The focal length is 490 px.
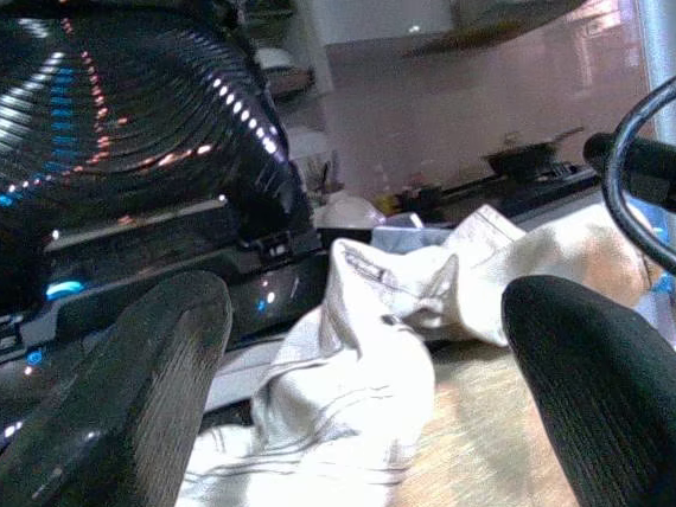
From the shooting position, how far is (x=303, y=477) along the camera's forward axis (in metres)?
0.176

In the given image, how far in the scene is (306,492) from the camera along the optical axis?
171 millimetres

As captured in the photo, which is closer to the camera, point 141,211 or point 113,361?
point 113,361

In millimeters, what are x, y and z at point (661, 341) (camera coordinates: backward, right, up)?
(-71, 47, -13)

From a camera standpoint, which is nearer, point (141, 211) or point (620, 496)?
point (620, 496)

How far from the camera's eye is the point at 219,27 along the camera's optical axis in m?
0.570

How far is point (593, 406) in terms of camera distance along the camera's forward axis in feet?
0.238

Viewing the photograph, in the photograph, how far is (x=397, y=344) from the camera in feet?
0.766

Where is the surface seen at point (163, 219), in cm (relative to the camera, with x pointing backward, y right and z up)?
(-53.1, -19.4, 3.7)

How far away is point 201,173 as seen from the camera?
0.526 meters

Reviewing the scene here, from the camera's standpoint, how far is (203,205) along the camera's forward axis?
547 millimetres

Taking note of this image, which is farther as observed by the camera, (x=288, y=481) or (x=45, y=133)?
(x=45, y=133)

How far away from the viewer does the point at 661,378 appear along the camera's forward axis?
63 mm

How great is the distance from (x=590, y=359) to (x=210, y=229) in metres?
0.525

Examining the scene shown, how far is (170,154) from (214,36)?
172mm

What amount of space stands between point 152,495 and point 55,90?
50.5 centimetres

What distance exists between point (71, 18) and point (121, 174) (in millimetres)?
172

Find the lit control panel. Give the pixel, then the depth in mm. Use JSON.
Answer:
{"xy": [126, 281], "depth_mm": 519}
